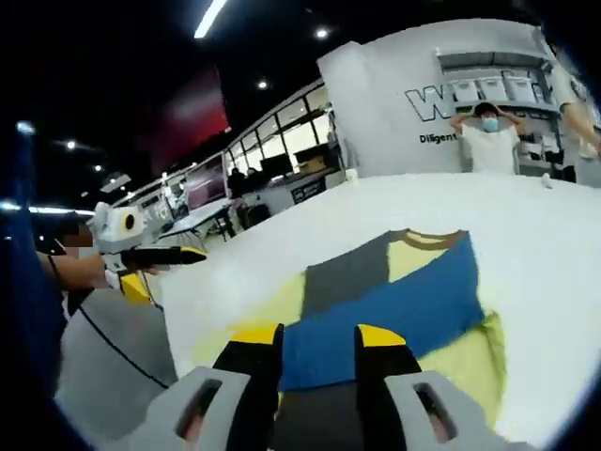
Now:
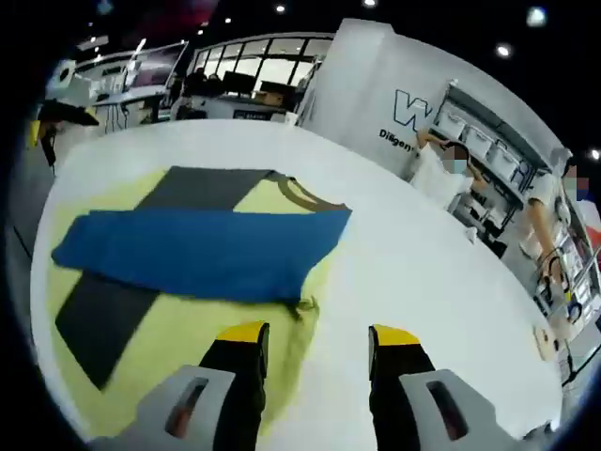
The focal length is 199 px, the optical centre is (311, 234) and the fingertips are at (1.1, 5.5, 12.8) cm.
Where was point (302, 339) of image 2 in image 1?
[498, 340]
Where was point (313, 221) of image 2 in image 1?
[451, 256]
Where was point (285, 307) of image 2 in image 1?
[475, 328]
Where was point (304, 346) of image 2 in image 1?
[502, 344]
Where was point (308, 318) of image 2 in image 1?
[495, 324]
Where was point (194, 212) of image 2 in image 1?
[362, 297]
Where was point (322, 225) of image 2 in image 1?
[459, 255]
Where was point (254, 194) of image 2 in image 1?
[393, 259]
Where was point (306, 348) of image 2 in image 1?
[503, 344]
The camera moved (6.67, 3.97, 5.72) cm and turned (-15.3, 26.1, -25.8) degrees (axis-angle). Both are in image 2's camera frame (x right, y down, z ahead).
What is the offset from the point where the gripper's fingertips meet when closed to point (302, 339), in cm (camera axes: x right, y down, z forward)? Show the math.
In image 1: (498, 340)
Lens distortion: too large to triangulate
Depth ≈ 14.5 cm
Right of the camera ≈ -0.7 cm
Down from the camera ≈ 8.5 cm
Offset = (right, down, depth) − fingertips = (-0.7, 8.5, 14.5) − (1.1, 5.5, 12.8) = (-1.8, 3.0, 1.7) cm
If I closed now, would that point be between the fingertips? no
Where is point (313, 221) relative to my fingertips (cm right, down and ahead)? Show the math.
In image 1: (451, 256)
Lens distortion: too large to triangulate
Depth ≈ 28.3 cm
Right of the camera = (x − centre x) × depth / focal length = (313 − 311) × 28.3 / 199 = 0.3 cm
Down from the camera = (y − centre y) × depth / focal length = (221 − 234) × 28.3 / 199 = -1.8 cm
Offset = (right, down, depth) − fingertips = (0.3, -1.8, 28.3) − (1.1, 5.5, 12.8) = (-0.8, -7.3, 15.5) cm
If I closed now, would that point be between the fingertips? no
